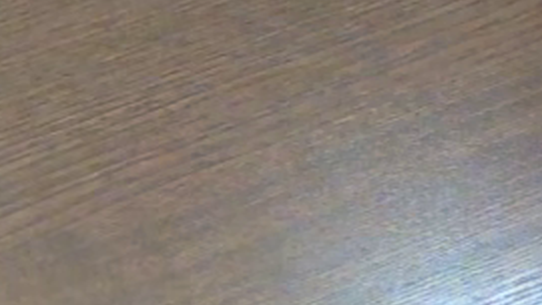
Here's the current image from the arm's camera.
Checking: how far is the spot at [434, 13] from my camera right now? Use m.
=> Approx. 0.302 metres
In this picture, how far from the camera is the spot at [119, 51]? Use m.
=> Approx. 0.281 metres
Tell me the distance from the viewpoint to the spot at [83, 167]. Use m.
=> Approx. 0.281 metres
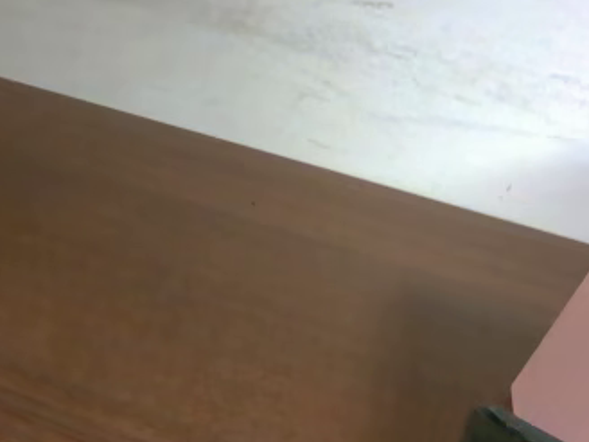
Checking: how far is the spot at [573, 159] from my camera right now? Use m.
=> Approx. 0.610 metres
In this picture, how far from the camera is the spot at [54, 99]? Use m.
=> Approx. 0.627 metres
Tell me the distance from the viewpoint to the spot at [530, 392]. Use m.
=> Approx. 0.378 metres
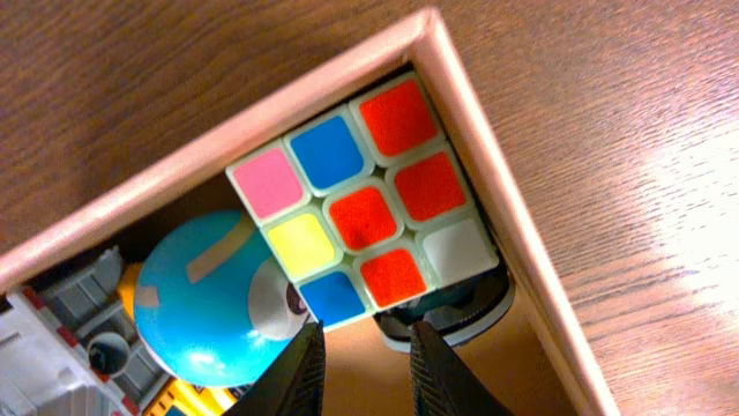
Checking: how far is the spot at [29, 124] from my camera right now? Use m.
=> Approx. 0.166 metres
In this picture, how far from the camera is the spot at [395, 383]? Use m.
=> Approx. 0.187 metres
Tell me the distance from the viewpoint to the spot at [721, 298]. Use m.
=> Approx. 0.161 metres
